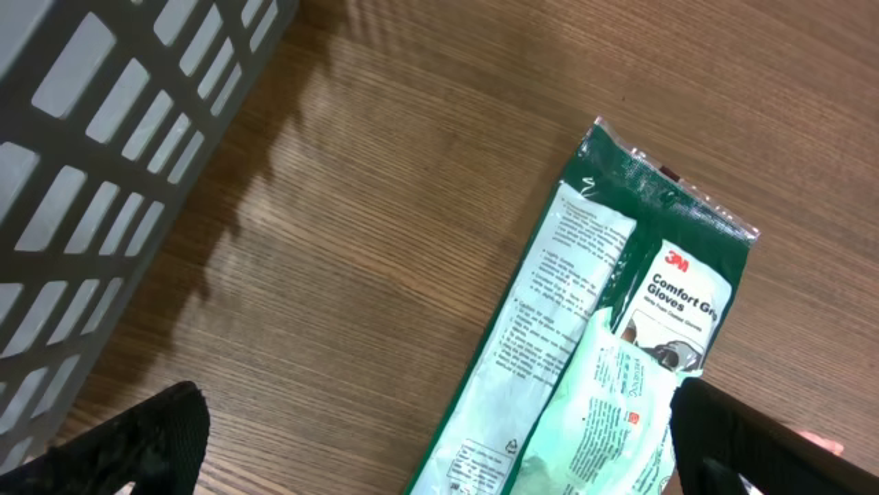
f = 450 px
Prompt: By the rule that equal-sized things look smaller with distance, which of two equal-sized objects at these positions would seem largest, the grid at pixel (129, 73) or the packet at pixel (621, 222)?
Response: the grid

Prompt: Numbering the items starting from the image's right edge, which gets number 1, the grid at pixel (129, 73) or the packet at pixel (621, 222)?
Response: the packet

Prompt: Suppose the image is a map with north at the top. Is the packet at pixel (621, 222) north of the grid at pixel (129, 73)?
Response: no

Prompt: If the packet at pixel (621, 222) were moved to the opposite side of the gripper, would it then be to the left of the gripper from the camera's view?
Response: yes

